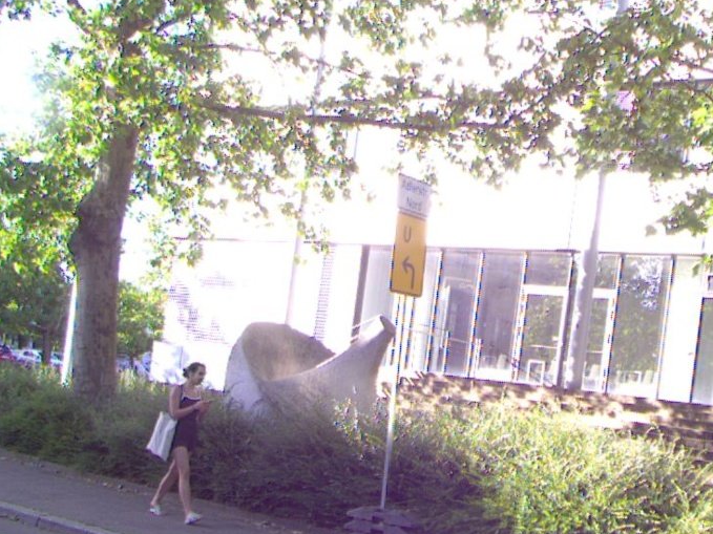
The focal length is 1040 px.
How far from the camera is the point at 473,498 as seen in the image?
9.56m

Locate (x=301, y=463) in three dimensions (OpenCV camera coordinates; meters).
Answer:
(-0.56, 1.99, 10.88)

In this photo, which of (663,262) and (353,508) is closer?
(353,508)

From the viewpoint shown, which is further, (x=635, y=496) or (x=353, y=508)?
(x=353, y=508)

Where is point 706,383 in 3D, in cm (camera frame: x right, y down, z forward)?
(774, 245, 2214)

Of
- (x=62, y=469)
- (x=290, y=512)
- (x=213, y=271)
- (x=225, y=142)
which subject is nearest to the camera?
(x=290, y=512)

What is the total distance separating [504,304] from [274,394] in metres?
22.1

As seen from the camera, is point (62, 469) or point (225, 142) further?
point (225, 142)

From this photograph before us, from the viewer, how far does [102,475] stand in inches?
509

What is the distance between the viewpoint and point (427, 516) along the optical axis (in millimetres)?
9707

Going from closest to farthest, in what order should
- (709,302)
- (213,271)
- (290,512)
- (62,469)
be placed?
(290,512) → (62,469) → (709,302) → (213,271)

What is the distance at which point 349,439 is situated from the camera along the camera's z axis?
10555 millimetres

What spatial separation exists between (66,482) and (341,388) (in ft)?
11.4

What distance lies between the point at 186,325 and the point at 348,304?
6181mm

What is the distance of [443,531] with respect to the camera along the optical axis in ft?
31.2

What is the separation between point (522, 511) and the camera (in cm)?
907

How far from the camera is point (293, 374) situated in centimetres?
1383

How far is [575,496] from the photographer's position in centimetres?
900

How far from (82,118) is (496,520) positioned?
732 cm

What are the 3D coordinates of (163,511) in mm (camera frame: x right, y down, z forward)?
(-2017, 2496, 10991)

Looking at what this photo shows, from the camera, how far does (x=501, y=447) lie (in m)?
9.98

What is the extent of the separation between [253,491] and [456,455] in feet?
7.95

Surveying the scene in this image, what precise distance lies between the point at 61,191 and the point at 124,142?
175 cm
